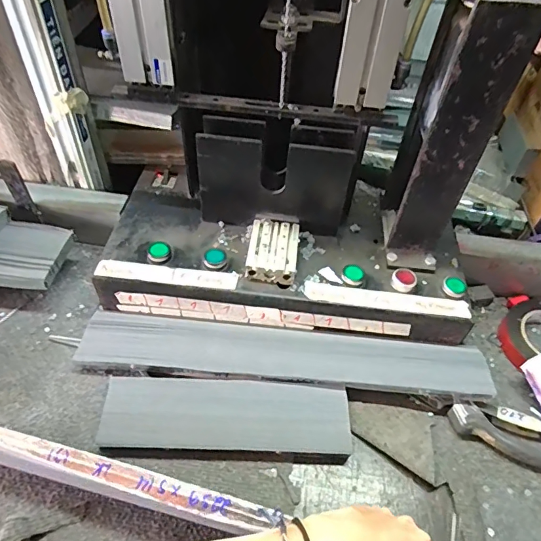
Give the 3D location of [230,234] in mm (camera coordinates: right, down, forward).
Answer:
(-52, -48, 576)

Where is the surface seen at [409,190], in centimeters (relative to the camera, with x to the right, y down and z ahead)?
(15.5, -8.8, 48.9)

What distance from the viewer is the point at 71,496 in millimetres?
436

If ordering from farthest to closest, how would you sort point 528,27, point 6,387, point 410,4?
point 6,387 > point 410,4 > point 528,27

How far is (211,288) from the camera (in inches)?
20.33

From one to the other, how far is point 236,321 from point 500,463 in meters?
0.34

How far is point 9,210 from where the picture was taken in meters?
0.58

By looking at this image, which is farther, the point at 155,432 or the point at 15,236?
the point at 15,236

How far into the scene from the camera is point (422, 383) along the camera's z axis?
50.3cm

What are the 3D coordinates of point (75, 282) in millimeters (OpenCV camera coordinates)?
(-268, 17, 605)

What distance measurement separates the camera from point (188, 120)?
21.27 inches

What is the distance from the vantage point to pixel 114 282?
1.719 ft

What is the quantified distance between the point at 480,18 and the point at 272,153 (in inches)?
10.56

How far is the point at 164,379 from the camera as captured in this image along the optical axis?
50.6 centimetres

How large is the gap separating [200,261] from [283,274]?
0.345 feet

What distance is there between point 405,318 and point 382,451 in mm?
149

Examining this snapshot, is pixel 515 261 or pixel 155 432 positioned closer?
pixel 155 432

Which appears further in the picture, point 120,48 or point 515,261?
point 515,261

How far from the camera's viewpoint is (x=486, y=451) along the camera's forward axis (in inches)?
19.30

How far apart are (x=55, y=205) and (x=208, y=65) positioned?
0.30m

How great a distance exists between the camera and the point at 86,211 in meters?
0.60

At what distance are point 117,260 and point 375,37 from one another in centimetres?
37.5

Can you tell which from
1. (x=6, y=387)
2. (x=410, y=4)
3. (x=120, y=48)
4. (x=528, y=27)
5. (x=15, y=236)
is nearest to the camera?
(x=528, y=27)
